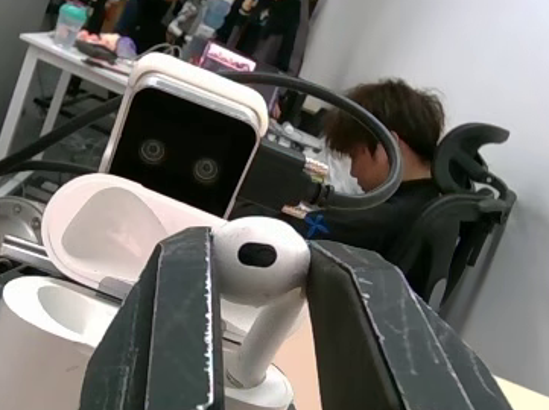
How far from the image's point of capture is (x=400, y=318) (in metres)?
0.072

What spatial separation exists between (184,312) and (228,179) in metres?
0.128

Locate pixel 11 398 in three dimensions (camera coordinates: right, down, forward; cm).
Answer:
(-5.0, 3.7, 10.9)

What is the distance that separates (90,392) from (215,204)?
13.8cm

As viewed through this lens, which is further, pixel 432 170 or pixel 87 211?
pixel 432 170

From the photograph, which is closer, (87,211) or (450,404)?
(450,404)

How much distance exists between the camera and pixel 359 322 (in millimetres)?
71

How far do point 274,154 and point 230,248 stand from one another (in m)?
0.110

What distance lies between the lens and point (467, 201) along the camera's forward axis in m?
1.235

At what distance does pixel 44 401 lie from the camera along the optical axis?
0.353 feet

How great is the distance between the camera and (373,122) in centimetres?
26.5

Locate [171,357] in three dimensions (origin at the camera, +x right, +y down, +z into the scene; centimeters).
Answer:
(-1.1, 1.6, 6.3)

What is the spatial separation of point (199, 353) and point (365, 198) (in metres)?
0.173

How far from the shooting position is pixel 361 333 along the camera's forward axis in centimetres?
7.0

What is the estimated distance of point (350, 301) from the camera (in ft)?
0.249

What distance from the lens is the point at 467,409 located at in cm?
6.3

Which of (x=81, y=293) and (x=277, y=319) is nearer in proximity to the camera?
(x=277, y=319)

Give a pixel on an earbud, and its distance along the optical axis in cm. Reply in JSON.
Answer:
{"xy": [254, 274], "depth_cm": 9.9}
